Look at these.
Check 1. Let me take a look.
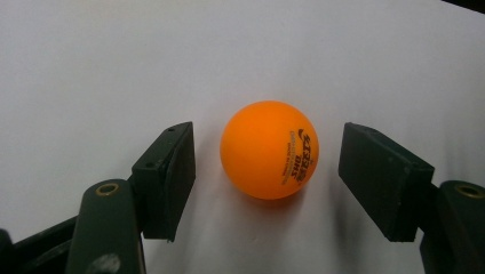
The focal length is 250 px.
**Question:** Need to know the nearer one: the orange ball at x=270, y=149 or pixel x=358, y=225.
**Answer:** orange ball at x=270, y=149

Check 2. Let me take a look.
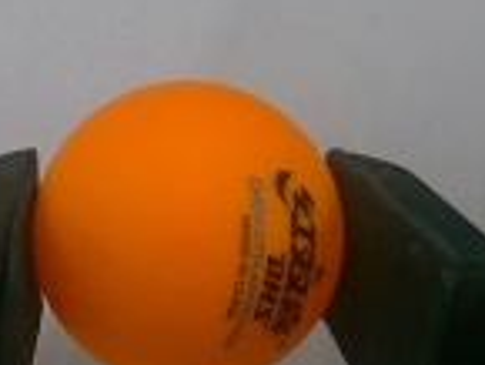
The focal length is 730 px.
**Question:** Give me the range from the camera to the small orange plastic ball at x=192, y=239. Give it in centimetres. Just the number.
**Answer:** 7.7

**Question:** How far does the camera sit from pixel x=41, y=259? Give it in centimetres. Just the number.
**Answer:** 8.8

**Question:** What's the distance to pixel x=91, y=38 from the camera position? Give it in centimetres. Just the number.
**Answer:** 17.8

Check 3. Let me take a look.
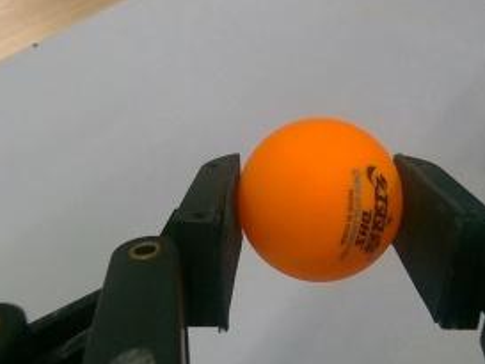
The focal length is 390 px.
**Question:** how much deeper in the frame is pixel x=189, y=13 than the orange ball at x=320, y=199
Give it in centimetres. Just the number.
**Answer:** 26.3

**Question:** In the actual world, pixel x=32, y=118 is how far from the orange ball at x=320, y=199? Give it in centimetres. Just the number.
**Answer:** 25.9

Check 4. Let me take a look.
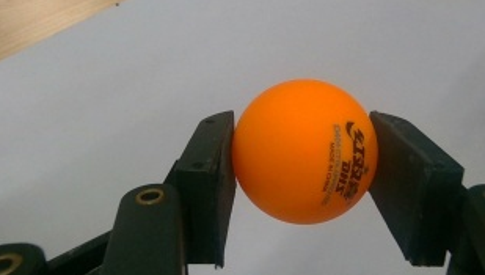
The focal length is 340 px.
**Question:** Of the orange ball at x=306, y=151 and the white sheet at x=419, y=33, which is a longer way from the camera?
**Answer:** white sheet

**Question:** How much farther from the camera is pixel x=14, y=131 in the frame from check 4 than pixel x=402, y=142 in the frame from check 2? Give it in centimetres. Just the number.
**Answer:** 6.0

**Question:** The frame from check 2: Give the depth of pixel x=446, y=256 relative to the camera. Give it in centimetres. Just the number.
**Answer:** 7.8

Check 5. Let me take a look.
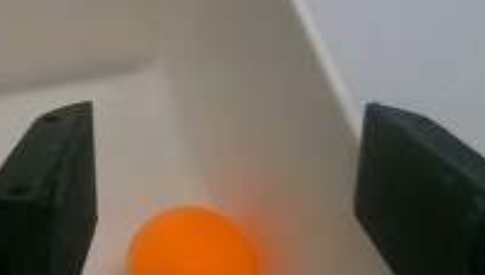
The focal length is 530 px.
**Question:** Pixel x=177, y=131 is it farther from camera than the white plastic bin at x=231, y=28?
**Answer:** yes

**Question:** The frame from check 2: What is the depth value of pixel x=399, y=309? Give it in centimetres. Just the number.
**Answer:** 8.5

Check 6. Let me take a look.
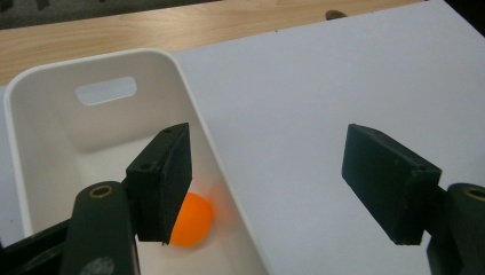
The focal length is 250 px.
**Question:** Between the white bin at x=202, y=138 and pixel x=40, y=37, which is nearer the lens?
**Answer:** white bin at x=202, y=138

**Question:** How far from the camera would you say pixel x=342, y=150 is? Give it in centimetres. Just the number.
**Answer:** 28.6

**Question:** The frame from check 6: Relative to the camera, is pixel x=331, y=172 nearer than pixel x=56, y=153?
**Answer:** no

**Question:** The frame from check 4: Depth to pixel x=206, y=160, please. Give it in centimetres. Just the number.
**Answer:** 7.8

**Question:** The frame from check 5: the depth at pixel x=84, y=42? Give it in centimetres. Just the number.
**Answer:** 19.3

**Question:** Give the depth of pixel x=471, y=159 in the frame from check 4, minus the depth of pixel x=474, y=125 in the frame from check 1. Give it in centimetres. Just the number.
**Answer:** 12.2

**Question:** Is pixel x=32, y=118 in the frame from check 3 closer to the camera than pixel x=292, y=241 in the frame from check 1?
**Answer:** no

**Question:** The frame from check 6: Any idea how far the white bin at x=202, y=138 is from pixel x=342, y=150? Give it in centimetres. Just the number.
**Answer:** 19.1

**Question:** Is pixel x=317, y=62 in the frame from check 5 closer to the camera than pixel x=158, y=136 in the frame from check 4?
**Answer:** yes

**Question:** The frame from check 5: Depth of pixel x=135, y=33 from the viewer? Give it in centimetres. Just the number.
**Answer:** 19.7

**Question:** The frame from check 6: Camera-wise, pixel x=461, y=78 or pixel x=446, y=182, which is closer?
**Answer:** pixel x=446, y=182

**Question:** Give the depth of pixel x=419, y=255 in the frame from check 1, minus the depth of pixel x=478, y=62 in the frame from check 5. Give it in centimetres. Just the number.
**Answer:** -16.8

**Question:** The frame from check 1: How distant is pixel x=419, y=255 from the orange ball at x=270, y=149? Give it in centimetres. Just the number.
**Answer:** 8.9

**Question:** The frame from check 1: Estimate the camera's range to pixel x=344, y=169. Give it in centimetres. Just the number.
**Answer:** 10.0

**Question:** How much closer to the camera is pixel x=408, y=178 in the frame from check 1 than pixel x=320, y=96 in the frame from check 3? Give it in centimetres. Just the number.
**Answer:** 24.3

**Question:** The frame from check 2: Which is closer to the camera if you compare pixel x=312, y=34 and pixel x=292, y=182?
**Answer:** pixel x=292, y=182

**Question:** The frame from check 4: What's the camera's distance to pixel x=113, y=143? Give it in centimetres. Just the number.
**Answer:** 25.5

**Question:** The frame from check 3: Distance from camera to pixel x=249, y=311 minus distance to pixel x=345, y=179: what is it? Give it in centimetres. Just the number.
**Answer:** 14.4

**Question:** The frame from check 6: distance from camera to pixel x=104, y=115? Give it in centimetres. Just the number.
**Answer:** 20.1

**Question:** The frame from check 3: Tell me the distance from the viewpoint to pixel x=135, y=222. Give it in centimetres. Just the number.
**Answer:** 24.6

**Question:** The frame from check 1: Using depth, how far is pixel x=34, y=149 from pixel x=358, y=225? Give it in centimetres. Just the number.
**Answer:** 15.0

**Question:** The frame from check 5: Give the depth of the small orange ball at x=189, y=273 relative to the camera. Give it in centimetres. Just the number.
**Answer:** 16.6

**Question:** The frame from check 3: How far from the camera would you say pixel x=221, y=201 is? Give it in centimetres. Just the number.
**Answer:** 8.3

